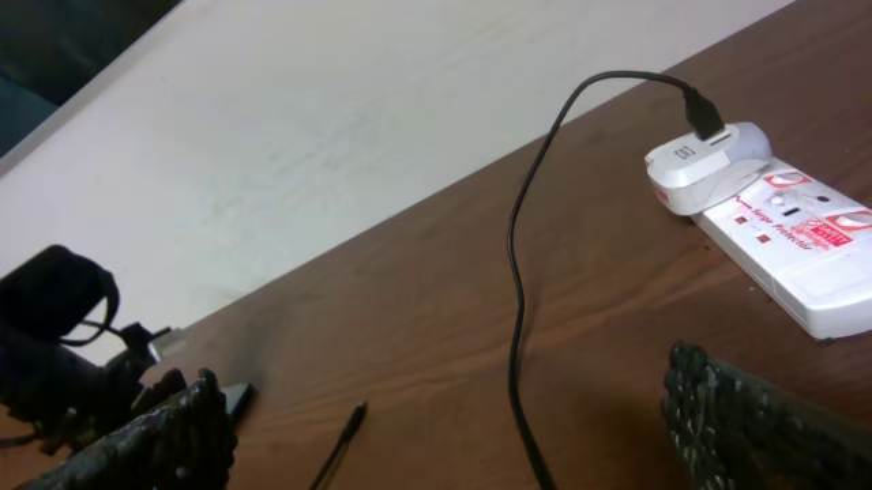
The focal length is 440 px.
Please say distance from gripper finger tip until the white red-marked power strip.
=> About 25.4 cm.
